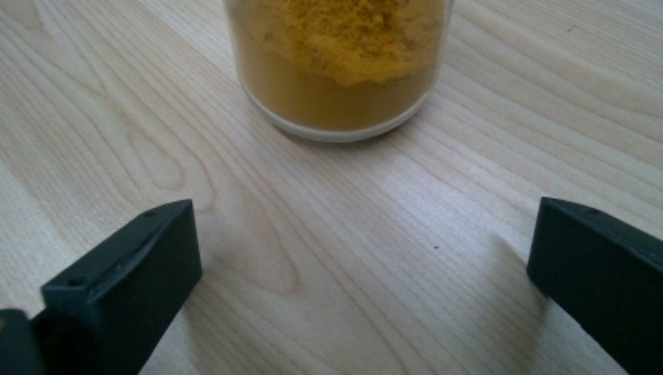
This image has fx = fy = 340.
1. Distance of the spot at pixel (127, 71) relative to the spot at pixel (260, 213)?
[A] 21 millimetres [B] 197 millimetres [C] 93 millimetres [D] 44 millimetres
[C] 93 millimetres
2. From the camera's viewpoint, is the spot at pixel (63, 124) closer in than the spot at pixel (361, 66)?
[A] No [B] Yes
[A] No
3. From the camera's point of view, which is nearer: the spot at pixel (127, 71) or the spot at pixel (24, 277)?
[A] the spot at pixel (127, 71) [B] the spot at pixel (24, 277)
[B] the spot at pixel (24, 277)
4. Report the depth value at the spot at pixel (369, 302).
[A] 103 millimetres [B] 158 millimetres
[A] 103 millimetres
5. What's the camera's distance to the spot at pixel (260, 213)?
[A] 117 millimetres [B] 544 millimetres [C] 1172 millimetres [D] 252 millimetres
[A] 117 millimetres
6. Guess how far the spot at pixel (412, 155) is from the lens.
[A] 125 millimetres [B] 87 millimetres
[A] 125 millimetres
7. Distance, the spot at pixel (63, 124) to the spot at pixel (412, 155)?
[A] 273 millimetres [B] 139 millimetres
[B] 139 millimetres
